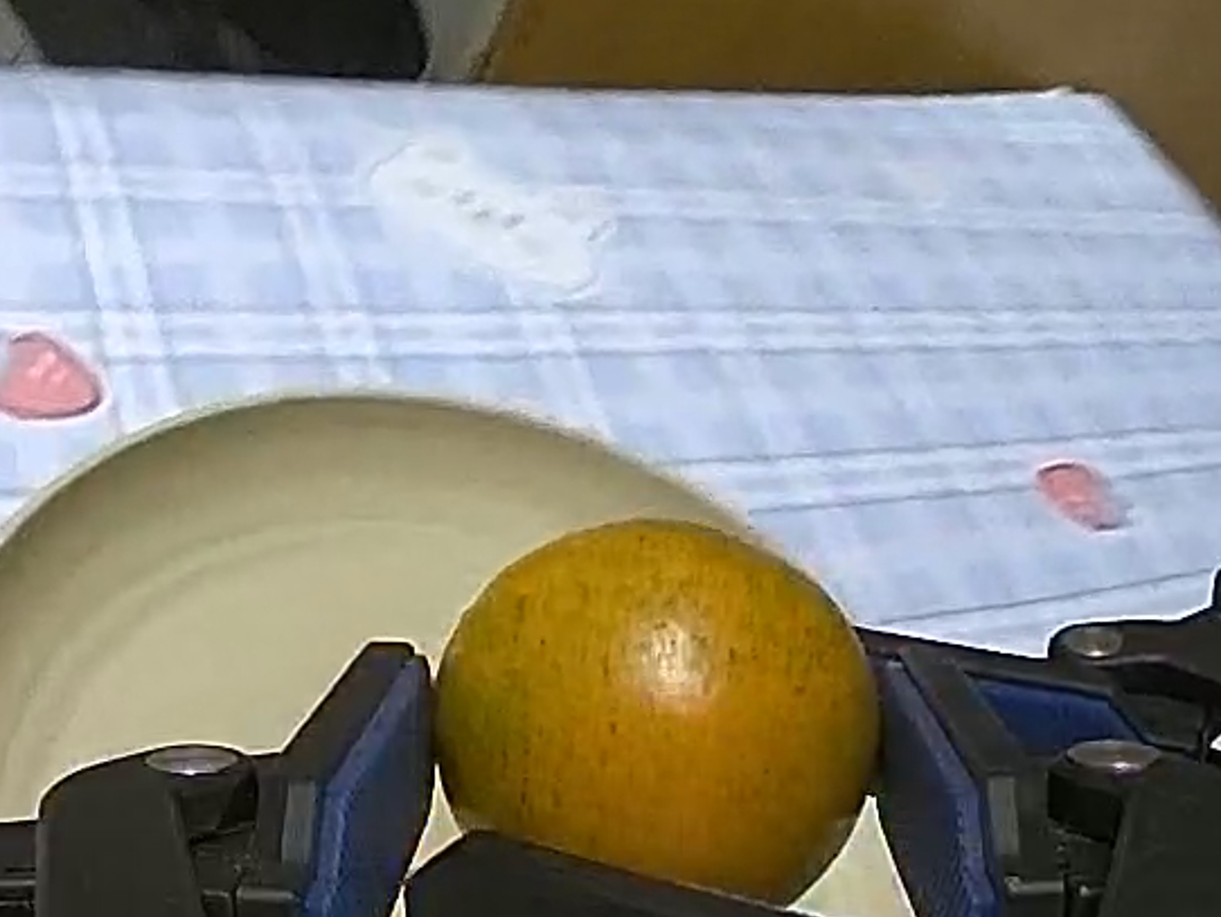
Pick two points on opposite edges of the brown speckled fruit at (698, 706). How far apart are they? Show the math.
Actual size ≈ 3.9 cm
Edges: (451, 639), (872, 754)
Size in pixels = √((872 - 451)² + (754 - 639)²) = 436 px
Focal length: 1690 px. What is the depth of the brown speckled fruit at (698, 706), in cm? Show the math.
Distance from the camera = focal length · actual size / size in pixels = 1690 · 3.9 / 436 = 15.1 cm
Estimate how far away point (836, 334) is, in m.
0.449
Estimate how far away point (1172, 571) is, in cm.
43.2
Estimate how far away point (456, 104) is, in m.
0.479
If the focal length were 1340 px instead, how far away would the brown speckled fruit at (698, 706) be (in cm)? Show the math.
Distance from the camera = focal length · actual size / size in pixels = 1340 · 3.9 / 436 = 12.0 cm
